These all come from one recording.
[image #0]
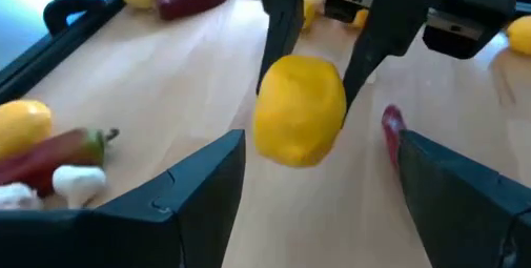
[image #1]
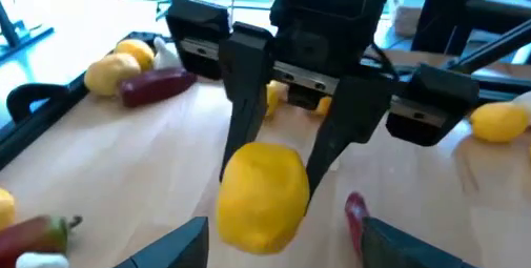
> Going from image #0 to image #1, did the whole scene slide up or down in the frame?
down
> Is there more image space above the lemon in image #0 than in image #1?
no
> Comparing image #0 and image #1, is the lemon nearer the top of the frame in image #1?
no
